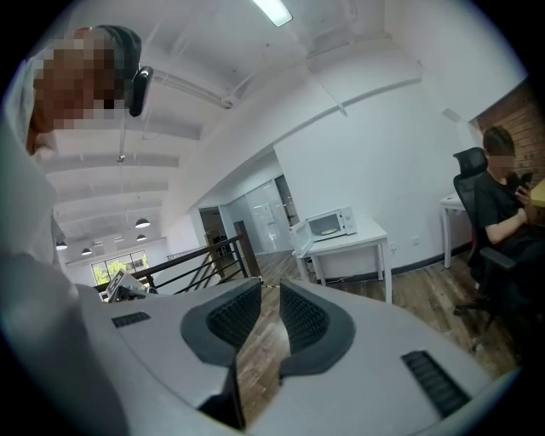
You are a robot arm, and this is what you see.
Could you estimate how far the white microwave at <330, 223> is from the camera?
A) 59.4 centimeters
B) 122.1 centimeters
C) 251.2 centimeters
B) 122.1 centimeters
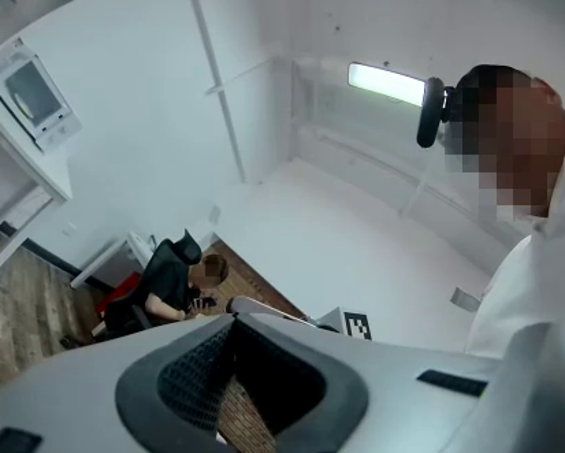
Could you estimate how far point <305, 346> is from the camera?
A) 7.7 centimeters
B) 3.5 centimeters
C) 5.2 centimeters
A) 7.7 centimeters
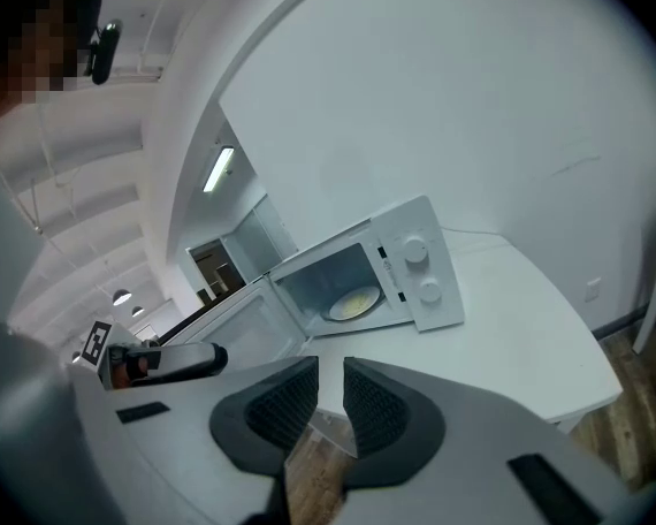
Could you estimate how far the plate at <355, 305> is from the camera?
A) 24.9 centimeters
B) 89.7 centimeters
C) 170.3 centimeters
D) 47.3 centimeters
D) 47.3 centimeters
